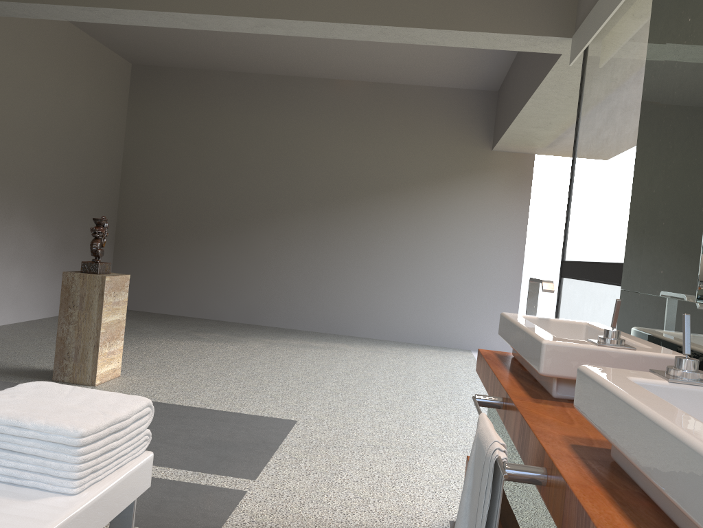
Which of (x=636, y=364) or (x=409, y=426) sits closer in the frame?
(x=636, y=364)

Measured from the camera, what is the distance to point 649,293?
6.06 feet

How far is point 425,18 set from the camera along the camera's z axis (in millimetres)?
3458

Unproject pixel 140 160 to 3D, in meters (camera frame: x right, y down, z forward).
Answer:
(-2.59, -1.19, 7.46)

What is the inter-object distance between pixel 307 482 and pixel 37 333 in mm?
3750

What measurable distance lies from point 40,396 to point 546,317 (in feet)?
5.24

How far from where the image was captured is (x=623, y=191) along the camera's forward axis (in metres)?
4.16

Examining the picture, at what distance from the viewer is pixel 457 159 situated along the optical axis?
23.2ft

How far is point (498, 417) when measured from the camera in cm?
193

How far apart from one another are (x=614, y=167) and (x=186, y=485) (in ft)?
11.6

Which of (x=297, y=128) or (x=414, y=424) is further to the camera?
(x=297, y=128)

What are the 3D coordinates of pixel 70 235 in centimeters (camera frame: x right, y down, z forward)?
(-302, -24, 653)

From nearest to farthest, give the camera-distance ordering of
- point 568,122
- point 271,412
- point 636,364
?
point 636,364 < point 271,412 < point 568,122

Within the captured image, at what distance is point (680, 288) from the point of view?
163cm

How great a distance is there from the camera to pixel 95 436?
121 centimetres

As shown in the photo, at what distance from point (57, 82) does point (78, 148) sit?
751mm

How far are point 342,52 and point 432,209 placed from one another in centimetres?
205

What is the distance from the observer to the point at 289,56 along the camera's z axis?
21.3 ft

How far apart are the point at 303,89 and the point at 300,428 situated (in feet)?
15.9

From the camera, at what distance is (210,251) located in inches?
290

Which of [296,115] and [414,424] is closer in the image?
[414,424]

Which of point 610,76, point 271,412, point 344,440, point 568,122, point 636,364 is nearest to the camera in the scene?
point 636,364

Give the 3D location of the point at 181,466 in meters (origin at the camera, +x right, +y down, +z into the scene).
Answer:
(-0.75, 0.92, 2.68)
